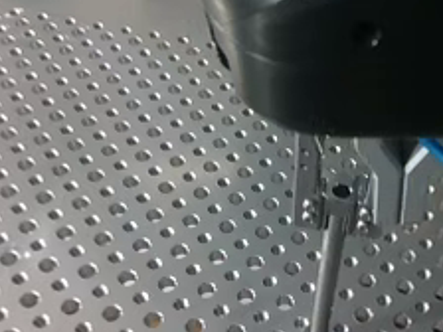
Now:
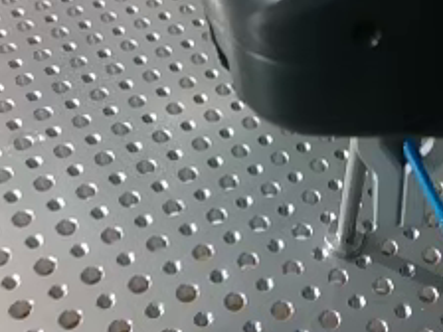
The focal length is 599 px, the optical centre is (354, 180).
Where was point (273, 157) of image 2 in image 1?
[249, 260]
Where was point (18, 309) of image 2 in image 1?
out of view
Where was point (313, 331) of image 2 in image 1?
out of view
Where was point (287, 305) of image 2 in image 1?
out of view
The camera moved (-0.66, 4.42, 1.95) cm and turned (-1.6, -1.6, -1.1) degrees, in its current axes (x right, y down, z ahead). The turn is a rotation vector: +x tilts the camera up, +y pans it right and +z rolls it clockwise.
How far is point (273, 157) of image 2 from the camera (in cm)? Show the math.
Match in image 1: (249, 260)
Lens distortion: small
With the camera's turn undone = (249, 260) rotated by (1.6, 1.6, 1.1) degrees = (265, 241)
Shift in y = 241 - 157 = 84 px
Pixels from centre = 241 - 180 = 61 px
Depth = (focal length * move down - pixels from centre * move ahead) / shift = (599 * 4.42 - 61 * 1.95) / 84 = (2647.58 - 118.95) / 84 = 2528.63 / 84 = 30.1 cm
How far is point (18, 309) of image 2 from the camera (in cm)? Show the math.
Match in image 1: out of view, so can't triangulate
Estimated depth: about 24.0 cm
